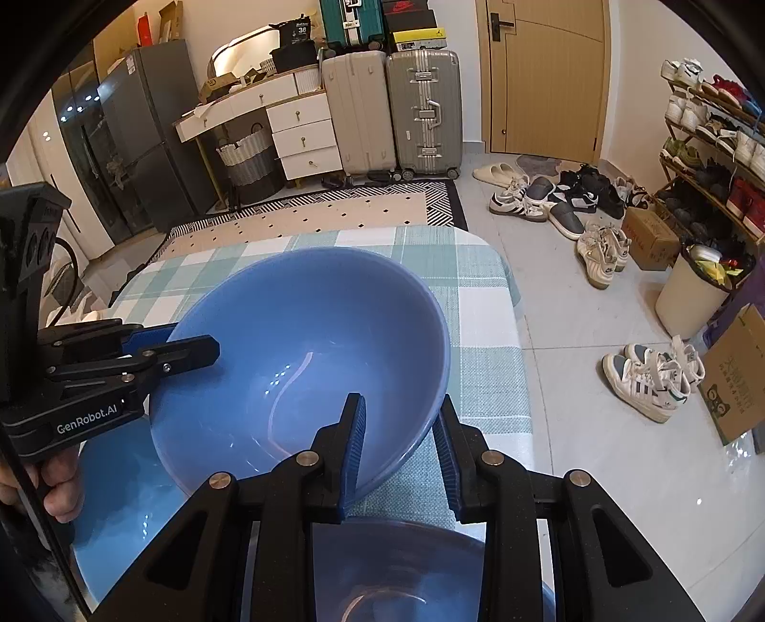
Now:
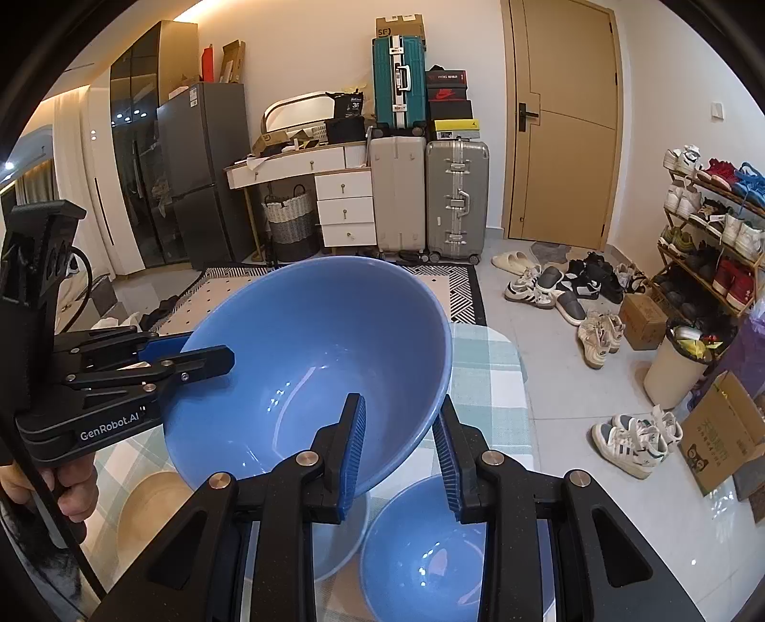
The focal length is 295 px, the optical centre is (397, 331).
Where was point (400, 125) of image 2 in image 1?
[354, 41]
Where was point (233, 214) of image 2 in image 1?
[189, 168]
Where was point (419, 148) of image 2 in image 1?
[377, 61]
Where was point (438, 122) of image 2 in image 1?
[397, 34]
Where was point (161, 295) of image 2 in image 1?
[131, 267]
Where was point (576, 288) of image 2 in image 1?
[571, 200]
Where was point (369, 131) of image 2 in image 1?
[320, 53]
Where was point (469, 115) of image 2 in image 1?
[432, 24]
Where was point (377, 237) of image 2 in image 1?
[342, 160]
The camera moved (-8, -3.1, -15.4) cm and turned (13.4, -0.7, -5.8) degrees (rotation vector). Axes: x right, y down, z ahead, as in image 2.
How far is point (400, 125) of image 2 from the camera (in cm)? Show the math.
In image 1: (354, 41)
Lens distortion: too large to triangulate
Estimated depth ≈ 130.6 cm
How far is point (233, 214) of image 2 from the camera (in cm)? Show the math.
In image 1: (189, 168)
Lens distortion: too large to triangulate
Estimated depth ≈ 173.2 cm
